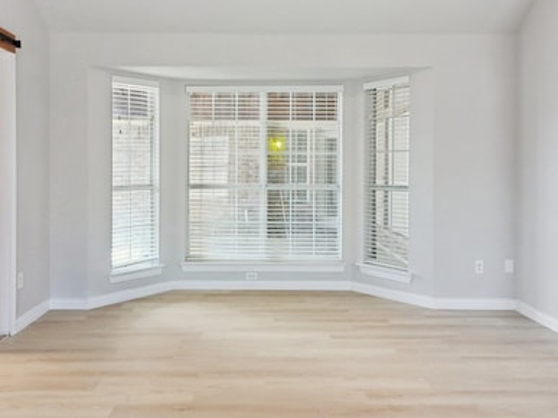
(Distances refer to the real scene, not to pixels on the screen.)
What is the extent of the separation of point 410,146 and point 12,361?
374 cm

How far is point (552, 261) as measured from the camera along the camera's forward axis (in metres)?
4.44

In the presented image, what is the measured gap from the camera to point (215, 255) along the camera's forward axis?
19.1 feet

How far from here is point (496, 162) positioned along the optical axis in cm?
499

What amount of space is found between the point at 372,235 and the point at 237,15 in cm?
257

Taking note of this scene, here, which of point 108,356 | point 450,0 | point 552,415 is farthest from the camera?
point 450,0

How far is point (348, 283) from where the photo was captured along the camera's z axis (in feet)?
19.0

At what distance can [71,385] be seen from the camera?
3.21 metres

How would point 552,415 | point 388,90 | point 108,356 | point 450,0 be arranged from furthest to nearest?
point 388,90 → point 450,0 → point 108,356 → point 552,415

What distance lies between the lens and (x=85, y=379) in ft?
10.8

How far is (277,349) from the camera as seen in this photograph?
388cm

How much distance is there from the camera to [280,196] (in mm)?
5866

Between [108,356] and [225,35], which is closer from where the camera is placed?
[108,356]

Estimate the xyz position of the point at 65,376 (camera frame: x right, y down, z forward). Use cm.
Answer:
(-129, 101, 334)

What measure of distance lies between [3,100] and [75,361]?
202cm

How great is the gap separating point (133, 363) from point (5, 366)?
806 millimetres

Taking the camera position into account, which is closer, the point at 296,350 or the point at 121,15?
the point at 296,350

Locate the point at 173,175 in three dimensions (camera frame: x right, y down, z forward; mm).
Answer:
(-1100, -356, 5714)

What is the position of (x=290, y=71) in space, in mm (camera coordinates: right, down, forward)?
(107, -1296, 5126)

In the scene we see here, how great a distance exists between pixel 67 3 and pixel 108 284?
2505 mm

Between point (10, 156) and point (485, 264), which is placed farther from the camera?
point (485, 264)

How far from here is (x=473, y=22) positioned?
4.81 metres

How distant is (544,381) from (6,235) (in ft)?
12.4
